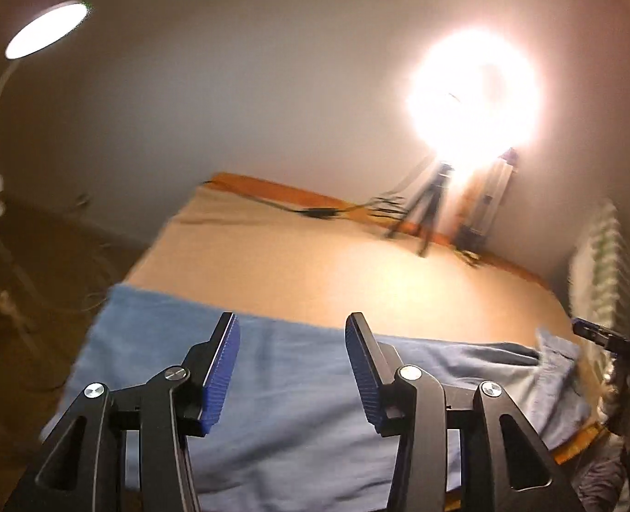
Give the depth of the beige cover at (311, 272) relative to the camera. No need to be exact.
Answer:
43 centimeters
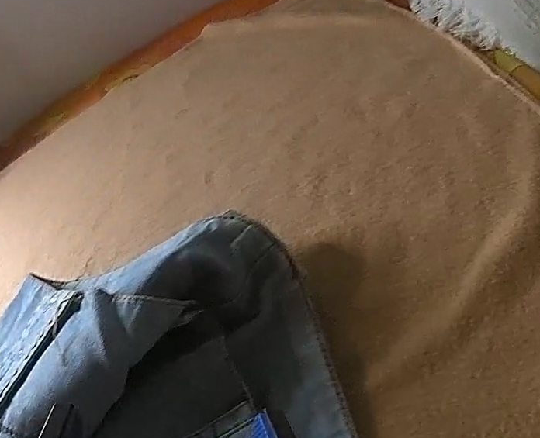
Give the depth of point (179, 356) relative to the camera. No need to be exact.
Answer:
20 centimeters
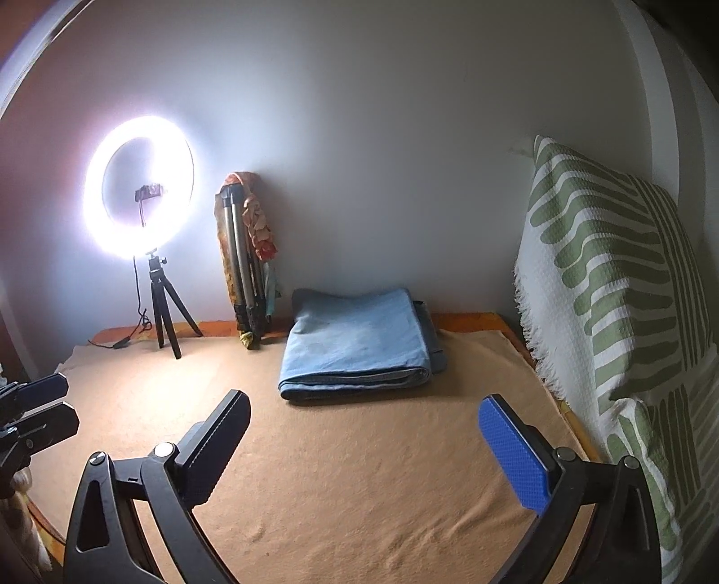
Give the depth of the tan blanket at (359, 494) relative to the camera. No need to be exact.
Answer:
25 centimeters
